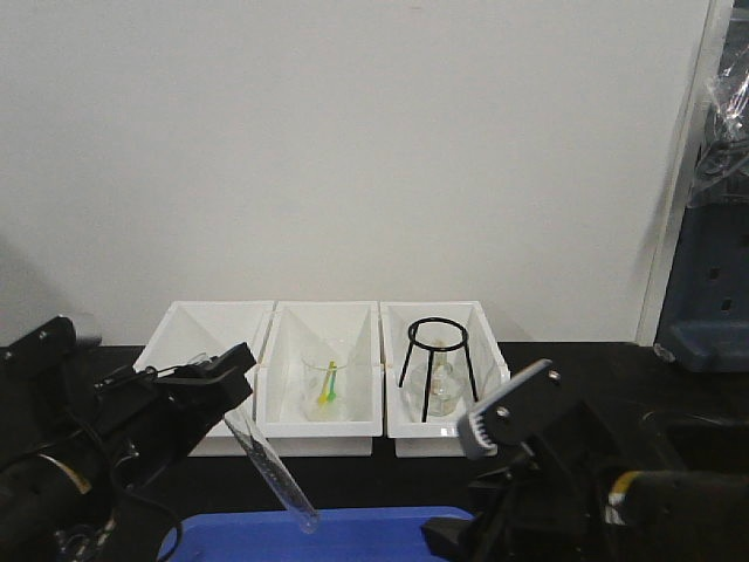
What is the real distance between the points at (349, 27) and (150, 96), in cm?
30.0
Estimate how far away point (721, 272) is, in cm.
91.6
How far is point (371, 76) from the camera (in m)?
0.809
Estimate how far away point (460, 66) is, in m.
0.808
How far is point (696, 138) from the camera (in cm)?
82.9
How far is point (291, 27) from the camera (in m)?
0.785
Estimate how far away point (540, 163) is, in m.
0.866
